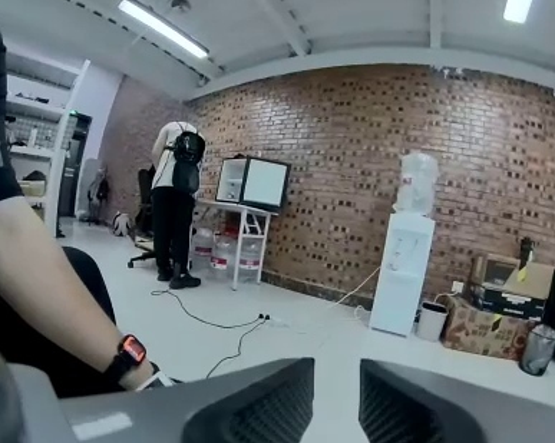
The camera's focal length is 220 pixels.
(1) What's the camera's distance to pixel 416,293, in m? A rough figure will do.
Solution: 1.15 m
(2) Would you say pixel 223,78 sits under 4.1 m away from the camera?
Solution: yep
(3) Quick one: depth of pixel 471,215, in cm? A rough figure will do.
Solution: 128 cm
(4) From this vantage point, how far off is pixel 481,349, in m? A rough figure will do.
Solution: 0.83 m
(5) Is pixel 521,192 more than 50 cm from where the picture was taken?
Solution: yep
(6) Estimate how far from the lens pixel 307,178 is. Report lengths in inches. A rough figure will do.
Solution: 85 in
